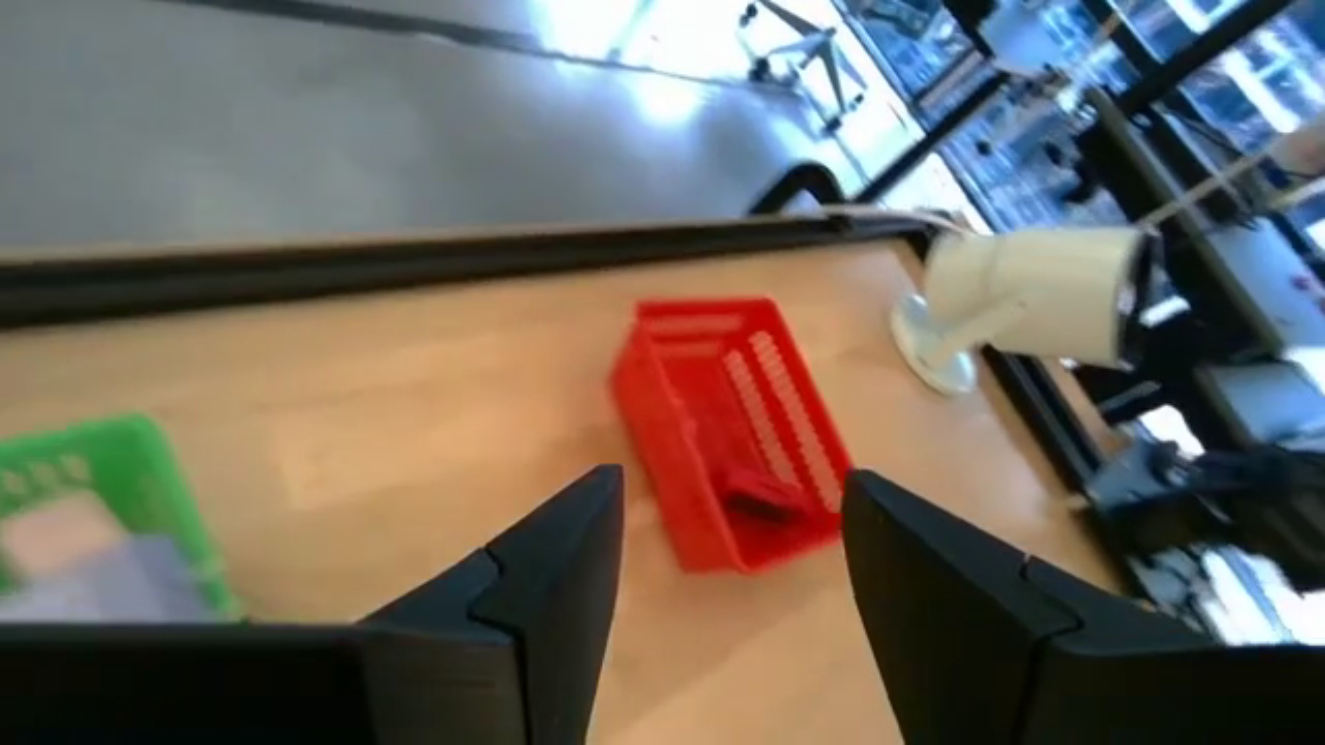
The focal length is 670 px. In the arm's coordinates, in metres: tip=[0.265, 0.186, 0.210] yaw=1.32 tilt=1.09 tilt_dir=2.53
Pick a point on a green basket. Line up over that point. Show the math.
Green basket: at (108, 456)
Where the gripper would land: (376, 705)
Offset right in the picture ≈ -0.108 m
Offset up in the picture ≈ 0.053 m
Picture right, in the arm's axes = (cos(yaw), sin(yaw)) = (cos(1.32), sin(1.32)) = (0.248, 0.969)
Picture up, in the arm's axes = (-sin(yaw), cos(yaw)) = (-0.969, 0.248)
Move = offset right × picture right + offset up × picture up = -0.108 × (0.248, 0.969) + 0.053 × (-0.969, 0.248) = (-0.078, -0.092) m
New position = tip + move = (0.265, 0.186) + (-0.078, -0.092) = (0.187, 0.094) m
Distance to move = √((-0.078)² + (-0.092)²) = 0.121 m
Lined up already (within 0.02 m)? 0.121 ≥ 0.02, so no
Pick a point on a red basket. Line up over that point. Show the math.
Red basket: at (719, 404)
Where the gripper would land: (376, 705)
Offset right in the picture ≈ 0.164 m
Offset up in the picture ≈ 0.194 m
Picture right, in the arm's axes = (cos(yaw), sin(yaw)) = (cos(1.32), sin(1.32)) = (0.248, 0.969)
Picture up, in the arm's axes = (-sin(yaw), cos(yaw)) = (-0.969, 0.248)
Move = offset right × picture right + offset up × picture up = 0.164 × (0.248, 0.969) + 0.194 × (-0.969, 0.248) = (-0.147, 0.207) m
New position = tip + move = (0.265, 0.186) + (-0.147, 0.207) = (0.118, 0.393) m
Distance to move = √((-0.147)² + 0.207²) = 0.254 m
Lined up already (within 0.02 m)? 0.254 ≥ 0.02, so no
